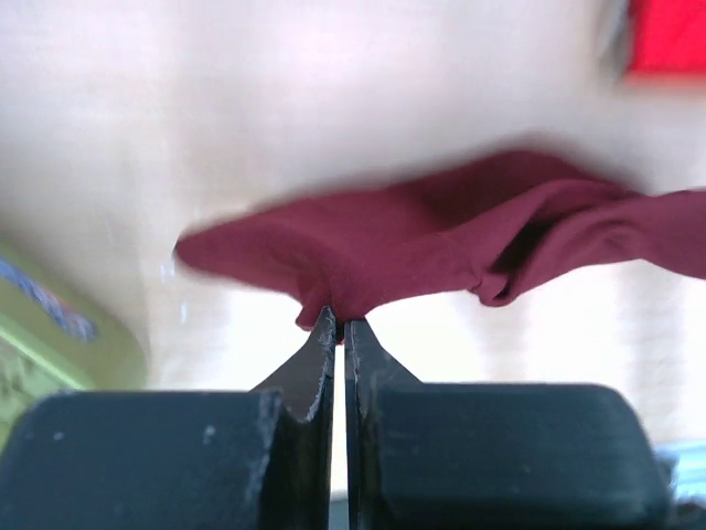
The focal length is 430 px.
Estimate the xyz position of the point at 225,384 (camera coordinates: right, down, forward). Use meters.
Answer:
(-0.133, 0.121, 0.447)

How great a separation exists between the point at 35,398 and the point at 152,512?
0.465 m

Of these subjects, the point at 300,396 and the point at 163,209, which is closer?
the point at 300,396

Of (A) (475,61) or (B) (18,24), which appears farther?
(A) (475,61)

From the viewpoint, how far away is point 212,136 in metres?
0.420

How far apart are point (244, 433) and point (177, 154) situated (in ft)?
1.420

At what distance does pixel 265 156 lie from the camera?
1.416ft

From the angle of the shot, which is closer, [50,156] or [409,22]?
[50,156]

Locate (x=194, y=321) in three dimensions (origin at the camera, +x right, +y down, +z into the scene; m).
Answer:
(-0.160, 0.055, 0.434)

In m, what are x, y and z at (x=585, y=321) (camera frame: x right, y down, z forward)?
(0.284, 0.067, 0.529)

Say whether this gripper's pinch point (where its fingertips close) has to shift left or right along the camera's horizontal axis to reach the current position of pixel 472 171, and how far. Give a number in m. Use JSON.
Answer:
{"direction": "right", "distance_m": 0.132}

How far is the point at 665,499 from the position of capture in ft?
0.099

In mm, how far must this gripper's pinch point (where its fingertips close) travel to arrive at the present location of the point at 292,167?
318

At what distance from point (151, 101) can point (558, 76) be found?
43.4 cm

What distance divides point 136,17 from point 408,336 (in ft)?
1.356

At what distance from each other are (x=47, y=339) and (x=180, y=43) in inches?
11.49

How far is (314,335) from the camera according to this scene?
0.398 ft

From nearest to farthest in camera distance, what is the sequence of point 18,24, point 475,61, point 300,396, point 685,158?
1. point 300,396
2. point 18,24
3. point 475,61
4. point 685,158

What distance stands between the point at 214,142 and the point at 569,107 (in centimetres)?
39.5

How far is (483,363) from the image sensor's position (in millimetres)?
506

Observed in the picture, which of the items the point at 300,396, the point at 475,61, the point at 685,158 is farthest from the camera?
the point at 685,158

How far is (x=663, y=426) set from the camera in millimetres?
570

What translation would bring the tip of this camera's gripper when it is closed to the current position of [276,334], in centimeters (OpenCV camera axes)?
(-7.8, 5.1, 30.3)

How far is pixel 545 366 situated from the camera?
52.4 cm

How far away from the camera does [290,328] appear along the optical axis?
0.455 m

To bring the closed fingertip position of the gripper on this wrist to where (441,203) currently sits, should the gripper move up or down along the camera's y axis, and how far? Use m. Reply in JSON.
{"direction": "up", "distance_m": 0.085}

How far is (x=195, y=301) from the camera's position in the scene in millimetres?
432
